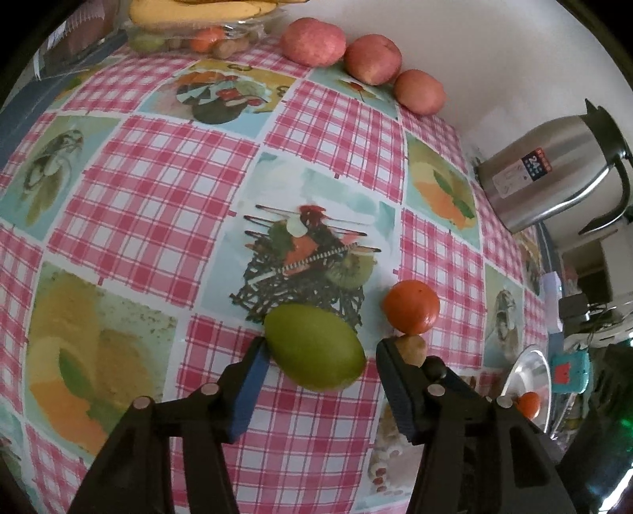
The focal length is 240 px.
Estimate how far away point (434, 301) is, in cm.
14.2
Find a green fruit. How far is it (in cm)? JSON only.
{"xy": [313, 345], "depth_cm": 10.0}
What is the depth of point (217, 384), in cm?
7.4
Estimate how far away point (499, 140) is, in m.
0.303
